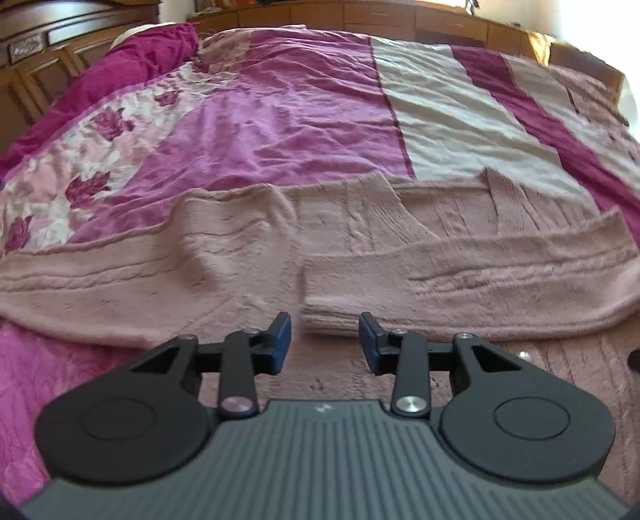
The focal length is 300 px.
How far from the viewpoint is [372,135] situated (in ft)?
1.409

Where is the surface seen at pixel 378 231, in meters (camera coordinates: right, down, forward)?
(0.050, -0.014, 0.272)

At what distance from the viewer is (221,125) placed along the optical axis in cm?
46.4

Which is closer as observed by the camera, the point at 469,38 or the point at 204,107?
the point at 204,107

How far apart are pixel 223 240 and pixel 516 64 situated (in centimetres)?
105.7

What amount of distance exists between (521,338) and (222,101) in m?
0.662

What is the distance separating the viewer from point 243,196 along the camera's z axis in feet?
0.975

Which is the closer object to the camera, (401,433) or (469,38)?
(401,433)

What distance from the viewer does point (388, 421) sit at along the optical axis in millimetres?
54

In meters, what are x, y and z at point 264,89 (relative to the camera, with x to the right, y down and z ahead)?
(-0.143, -0.372, 0.628)

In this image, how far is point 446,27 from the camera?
1663mm

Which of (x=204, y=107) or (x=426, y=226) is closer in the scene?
(x=426, y=226)

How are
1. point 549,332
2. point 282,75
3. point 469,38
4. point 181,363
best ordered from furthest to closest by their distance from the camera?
point 469,38, point 282,75, point 549,332, point 181,363

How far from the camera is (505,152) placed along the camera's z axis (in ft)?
1.262

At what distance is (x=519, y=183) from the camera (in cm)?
31.2

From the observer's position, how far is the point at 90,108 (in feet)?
1.525

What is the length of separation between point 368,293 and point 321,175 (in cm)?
17.8

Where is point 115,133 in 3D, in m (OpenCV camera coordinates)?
(-0.452, -0.244, 0.494)

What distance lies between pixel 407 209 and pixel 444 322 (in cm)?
13.5

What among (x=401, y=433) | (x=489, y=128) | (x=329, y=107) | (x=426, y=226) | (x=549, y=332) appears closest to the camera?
(x=401, y=433)

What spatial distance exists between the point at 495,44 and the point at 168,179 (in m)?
2.555

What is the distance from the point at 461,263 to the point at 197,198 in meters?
0.247

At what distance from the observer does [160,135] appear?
478mm
